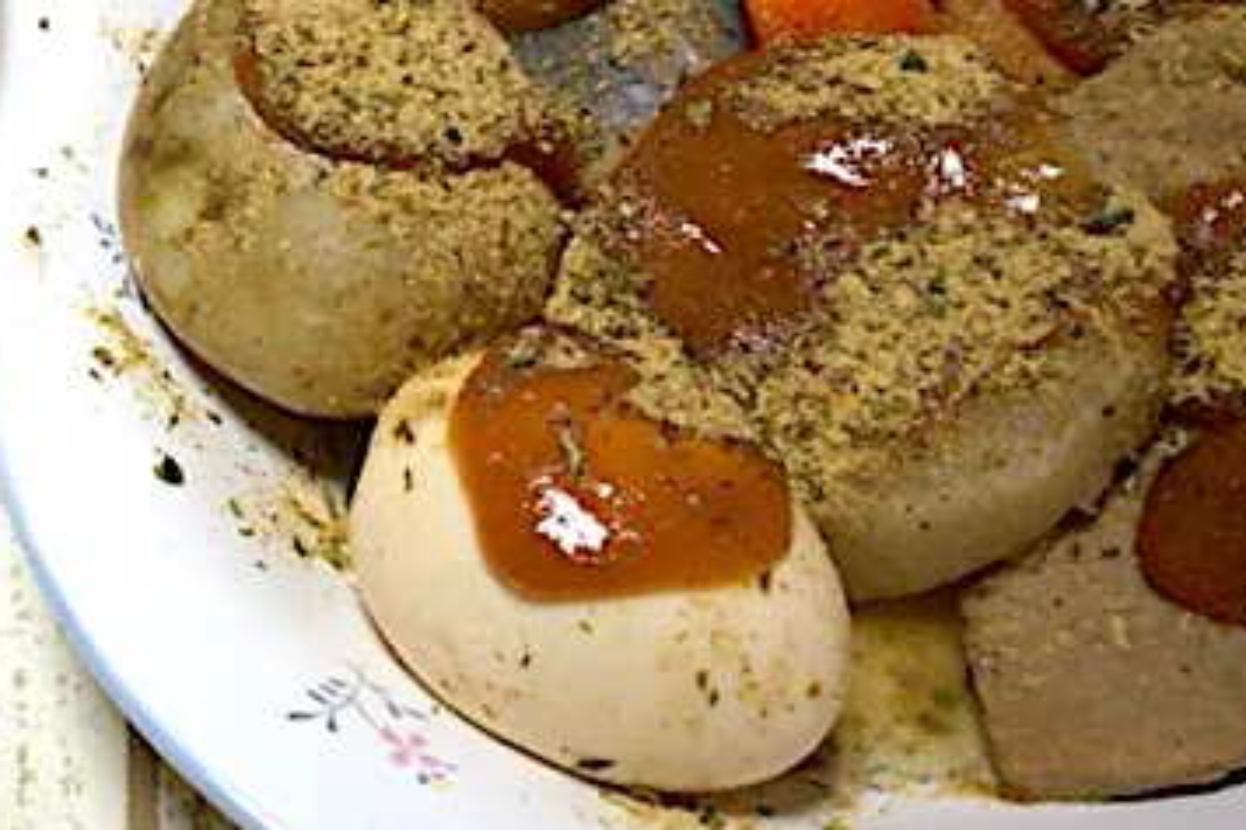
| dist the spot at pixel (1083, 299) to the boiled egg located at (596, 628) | 6.3 cm. |
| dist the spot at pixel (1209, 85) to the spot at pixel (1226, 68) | 0.3 cm. |
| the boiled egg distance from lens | 32.4 cm. |
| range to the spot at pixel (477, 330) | 34.9 cm. |
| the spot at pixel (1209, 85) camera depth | 35.6 cm. |
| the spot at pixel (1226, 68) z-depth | 35.7 cm. |
